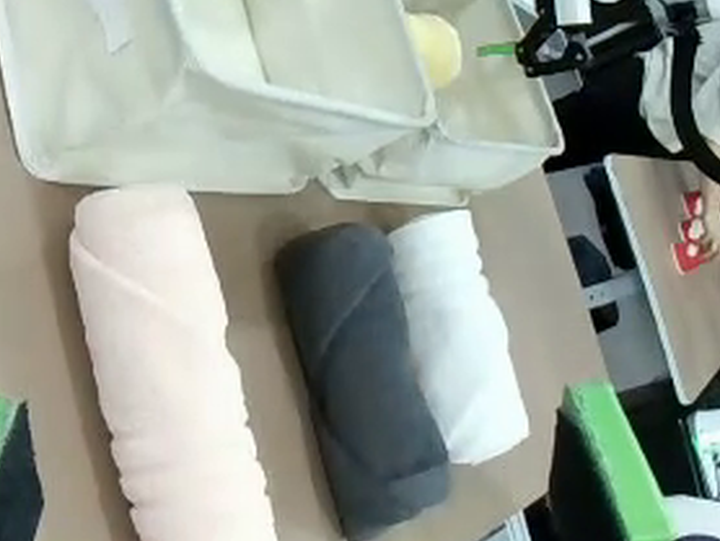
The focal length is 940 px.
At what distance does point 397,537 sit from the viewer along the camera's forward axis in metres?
0.705

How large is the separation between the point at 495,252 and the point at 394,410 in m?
0.434

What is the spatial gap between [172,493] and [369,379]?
0.638 ft

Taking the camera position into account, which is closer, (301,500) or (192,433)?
(192,433)

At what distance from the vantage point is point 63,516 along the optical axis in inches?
18.13

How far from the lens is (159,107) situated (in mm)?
475

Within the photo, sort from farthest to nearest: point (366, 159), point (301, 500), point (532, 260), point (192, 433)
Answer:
point (532, 260)
point (366, 159)
point (301, 500)
point (192, 433)

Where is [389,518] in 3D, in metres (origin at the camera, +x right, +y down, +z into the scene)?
(0.022, 0.168, 0.621)

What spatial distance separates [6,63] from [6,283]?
13.5cm

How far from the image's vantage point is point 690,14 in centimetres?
73.6

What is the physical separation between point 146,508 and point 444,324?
34.7cm

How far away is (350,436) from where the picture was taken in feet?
2.070

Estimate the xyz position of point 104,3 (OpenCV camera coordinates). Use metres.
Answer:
(-0.137, -0.142, 0.477)

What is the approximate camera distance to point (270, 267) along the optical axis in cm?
67.9

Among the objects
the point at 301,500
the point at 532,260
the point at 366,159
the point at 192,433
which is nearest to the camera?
the point at 192,433

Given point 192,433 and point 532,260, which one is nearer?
point 192,433

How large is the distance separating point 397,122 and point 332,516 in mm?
277

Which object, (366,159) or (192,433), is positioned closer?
(192,433)

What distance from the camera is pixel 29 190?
50.7cm

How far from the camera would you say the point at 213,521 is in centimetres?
47.2

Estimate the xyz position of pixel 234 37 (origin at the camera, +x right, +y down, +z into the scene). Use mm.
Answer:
(-98, -183, 718)

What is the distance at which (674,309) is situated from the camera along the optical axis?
2.120 meters

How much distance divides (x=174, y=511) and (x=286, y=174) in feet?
0.963
